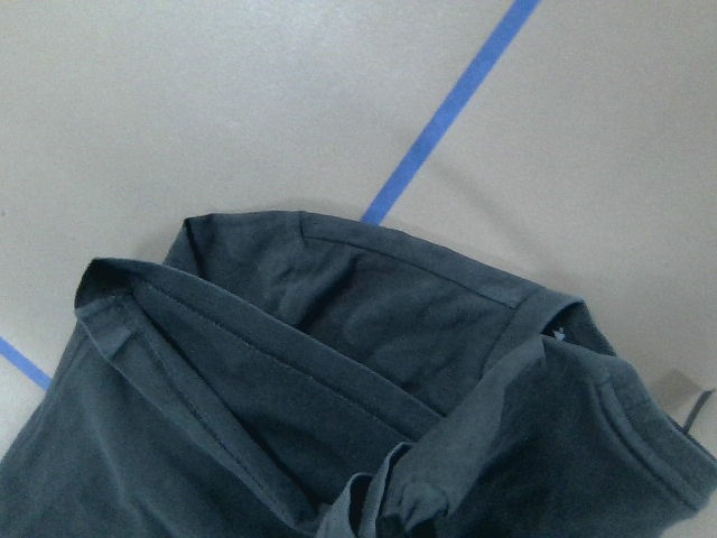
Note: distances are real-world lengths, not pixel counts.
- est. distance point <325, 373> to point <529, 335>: 0.109 metres
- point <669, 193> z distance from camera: 0.243 metres
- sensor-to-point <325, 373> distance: 0.284 metres
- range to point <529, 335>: 0.259 metres
